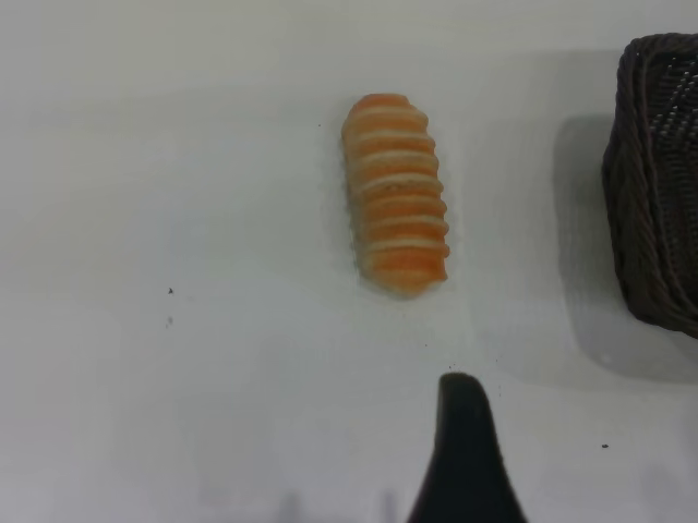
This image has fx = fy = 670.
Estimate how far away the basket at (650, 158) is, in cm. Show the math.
Physical span ≈ 18.2 cm
Edges: (650, 36), (650, 323)
Span in pixels = 323 - 36 = 287 px
Distance from the camera = focal length * physical span / span in pixels = 670 * 18.2 / 287 = 42.5 cm
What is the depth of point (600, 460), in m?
0.42
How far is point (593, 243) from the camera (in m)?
0.47
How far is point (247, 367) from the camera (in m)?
0.43
